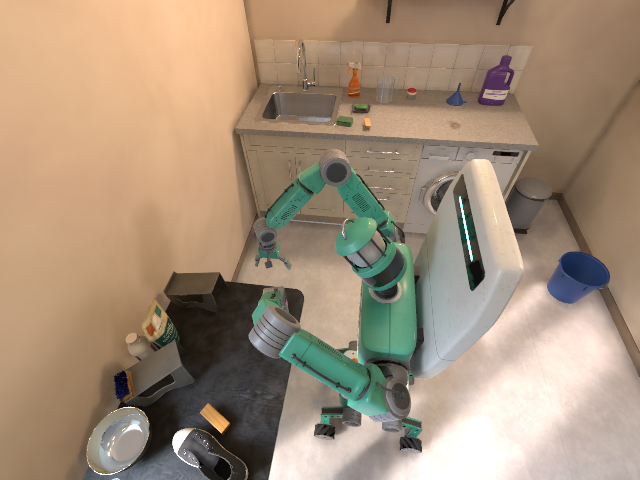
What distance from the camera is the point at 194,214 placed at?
1.755 meters

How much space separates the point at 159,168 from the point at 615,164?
111.76 inches

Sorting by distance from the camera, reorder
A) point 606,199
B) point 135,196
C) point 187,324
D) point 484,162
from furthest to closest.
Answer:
point 606,199, point 187,324, point 135,196, point 484,162

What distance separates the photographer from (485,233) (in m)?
0.687

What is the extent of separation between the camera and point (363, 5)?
2.057 metres

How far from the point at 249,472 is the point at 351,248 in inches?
32.75

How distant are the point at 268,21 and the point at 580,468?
308.8 centimetres

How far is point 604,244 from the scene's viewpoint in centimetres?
231.9

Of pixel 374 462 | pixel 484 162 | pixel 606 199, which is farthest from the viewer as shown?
pixel 606 199

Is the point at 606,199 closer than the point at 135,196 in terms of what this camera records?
No

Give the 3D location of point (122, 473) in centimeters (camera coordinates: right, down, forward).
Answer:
(-64.6, 76.4, 109.6)

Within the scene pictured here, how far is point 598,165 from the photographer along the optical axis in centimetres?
245.1

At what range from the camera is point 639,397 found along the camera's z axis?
6.125 feet

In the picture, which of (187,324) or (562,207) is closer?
(187,324)

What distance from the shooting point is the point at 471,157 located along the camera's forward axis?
6.825 ft

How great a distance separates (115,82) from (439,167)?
181.9 cm

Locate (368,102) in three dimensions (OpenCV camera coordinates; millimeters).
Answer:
(331, -938, 2285)

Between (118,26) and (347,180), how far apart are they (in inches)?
36.50

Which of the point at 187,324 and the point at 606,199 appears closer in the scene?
the point at 187,324

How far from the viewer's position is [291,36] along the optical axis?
7.370 ft

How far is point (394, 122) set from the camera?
210.8cm

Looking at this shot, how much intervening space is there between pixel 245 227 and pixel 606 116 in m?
2.694

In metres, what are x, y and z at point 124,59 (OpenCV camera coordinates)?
(-0.679, -0.627, 1.164)
